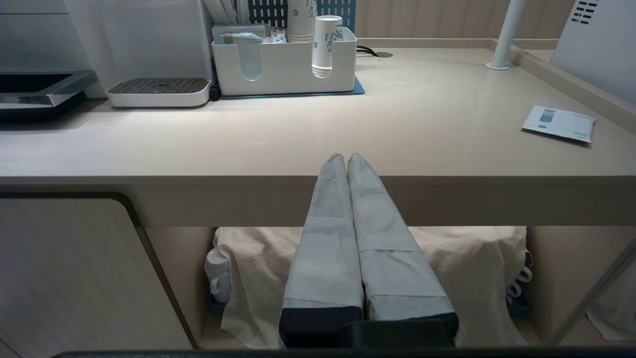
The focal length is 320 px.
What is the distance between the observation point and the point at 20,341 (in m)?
0.699

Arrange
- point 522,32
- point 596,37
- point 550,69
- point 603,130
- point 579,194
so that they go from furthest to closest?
point 522,32, point 550,69, point 596,37, point 603,130, point 579,194

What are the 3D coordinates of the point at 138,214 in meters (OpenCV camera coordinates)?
(-0.270, 0.046, 0.493)

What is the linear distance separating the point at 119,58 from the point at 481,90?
0.750 metres

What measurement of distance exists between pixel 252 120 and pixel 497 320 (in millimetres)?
687

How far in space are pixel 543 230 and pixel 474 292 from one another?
0.213 m

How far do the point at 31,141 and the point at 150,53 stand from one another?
263 mm

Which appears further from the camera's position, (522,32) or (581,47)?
(522,32)

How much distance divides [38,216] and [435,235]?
74.6 centimetres

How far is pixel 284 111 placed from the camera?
0.610 meters

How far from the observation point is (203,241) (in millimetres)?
754

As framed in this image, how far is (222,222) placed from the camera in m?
0.496

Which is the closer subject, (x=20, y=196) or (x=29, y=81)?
(x=20, y=196)

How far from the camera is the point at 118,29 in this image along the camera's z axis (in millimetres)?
617

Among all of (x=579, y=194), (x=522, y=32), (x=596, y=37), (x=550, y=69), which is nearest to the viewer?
(x=579, y=194)

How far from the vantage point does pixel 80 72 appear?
24.11 inches

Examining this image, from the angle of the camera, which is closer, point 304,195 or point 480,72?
point 304,195

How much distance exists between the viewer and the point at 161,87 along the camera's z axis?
25.13 inches

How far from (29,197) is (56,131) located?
0.480ft

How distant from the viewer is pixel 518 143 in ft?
1.670

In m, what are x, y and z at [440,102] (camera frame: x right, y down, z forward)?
(0.247, -0.160, 0.642)

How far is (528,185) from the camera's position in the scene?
1.464 feet

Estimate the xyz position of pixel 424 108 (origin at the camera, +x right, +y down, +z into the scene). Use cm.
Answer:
(20.7, -14.4, 61.9)
